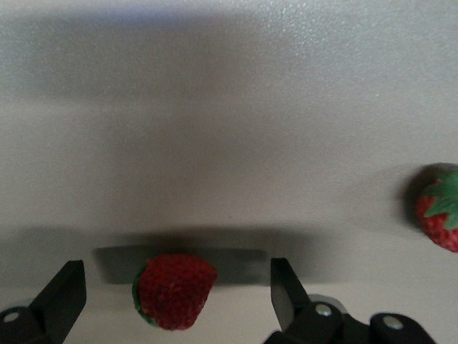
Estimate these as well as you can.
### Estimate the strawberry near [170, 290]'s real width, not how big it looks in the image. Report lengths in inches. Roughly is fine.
approximately 1 in

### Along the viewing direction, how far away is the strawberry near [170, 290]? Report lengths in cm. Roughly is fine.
approximately 13 cm

